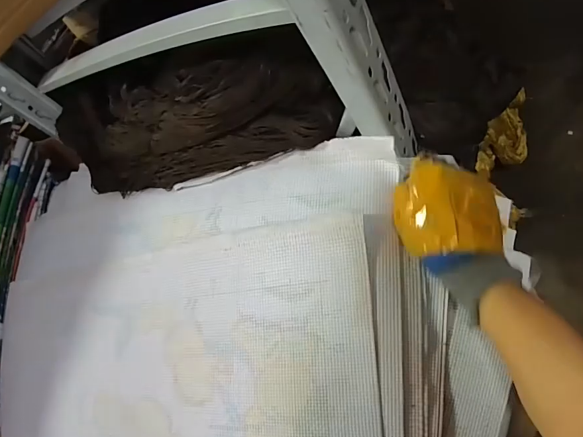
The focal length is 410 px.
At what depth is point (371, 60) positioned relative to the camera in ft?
0.970

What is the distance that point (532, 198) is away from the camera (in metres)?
1.063

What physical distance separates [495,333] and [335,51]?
0.228m

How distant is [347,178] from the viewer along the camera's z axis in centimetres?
36.9

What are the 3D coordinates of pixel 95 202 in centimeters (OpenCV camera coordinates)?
(-28.1, -2.9, 53.0)

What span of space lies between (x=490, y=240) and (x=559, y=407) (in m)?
0.134

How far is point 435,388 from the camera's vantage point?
0.953 ft

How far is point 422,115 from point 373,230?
0.446 ft

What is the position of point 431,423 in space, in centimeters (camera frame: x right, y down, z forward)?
(10.4, 16.2, 28.0)

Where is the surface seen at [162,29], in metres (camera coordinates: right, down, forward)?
(-0.122, -0.163, 0.318)

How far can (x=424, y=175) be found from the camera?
0.307 metres

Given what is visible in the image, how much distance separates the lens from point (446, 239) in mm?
284

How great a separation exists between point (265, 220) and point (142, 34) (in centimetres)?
21.5

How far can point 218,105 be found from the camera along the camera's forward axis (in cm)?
36.9

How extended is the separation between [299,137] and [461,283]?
0.680 feet

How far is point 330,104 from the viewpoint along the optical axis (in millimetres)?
376

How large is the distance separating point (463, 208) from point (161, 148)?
12.56 inches

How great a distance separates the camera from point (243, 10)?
277 mm
